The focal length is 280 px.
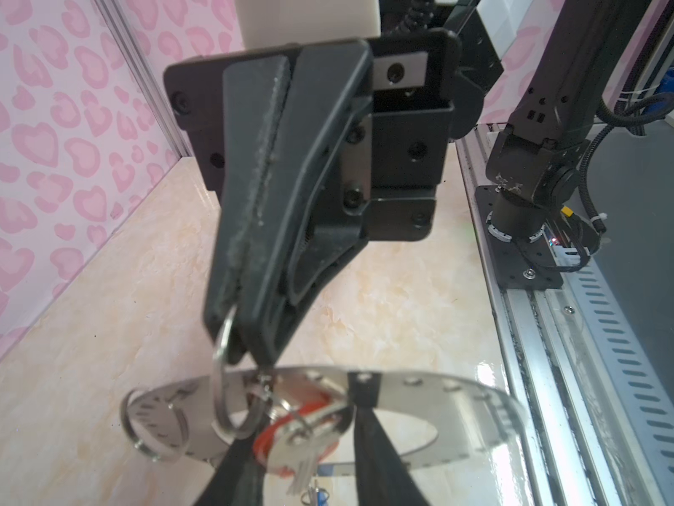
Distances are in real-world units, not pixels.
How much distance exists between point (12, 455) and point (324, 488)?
1.264ft

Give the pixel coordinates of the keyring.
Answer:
(439, 394)

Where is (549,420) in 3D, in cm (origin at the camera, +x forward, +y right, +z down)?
(29.9, 20.4, 15.2)

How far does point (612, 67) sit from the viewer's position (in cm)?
27.8

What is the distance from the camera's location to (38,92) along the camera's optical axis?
17.87 inches

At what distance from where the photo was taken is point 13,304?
427mm

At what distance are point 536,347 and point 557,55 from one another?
0.915 ft

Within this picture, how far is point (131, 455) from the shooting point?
29.7 centimetres

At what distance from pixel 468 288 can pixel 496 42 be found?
0.922 ft

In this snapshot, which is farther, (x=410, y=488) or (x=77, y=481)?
(x=77, y=481)

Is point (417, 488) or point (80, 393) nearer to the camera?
point (417, 488)

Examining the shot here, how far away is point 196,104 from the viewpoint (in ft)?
0.318

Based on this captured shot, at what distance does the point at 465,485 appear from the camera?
26.8 cm

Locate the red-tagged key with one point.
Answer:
[301, 442]

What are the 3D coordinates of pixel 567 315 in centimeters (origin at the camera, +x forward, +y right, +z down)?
(36.2, 26.7, 6.8)

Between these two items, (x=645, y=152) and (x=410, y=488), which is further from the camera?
(x=645, y=152)

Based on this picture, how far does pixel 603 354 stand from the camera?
0.331 metres

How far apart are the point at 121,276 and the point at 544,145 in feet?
2.123

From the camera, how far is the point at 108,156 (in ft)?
1.918
